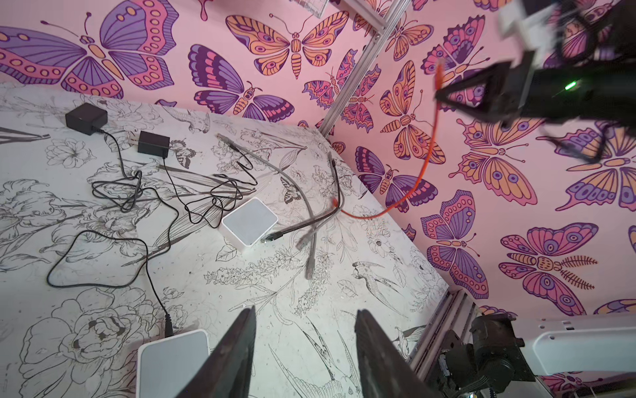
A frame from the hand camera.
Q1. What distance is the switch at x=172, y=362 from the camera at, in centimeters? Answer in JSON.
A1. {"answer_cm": 24.1}

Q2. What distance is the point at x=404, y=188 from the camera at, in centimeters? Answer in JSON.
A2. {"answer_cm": 77.6}

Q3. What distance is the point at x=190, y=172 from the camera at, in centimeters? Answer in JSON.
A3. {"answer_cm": 44.9}

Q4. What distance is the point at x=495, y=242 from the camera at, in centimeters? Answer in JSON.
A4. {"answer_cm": 61.7}

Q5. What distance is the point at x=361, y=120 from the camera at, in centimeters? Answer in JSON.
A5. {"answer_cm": 87.2}

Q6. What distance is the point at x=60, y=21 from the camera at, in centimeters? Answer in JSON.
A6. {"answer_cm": 37.6}

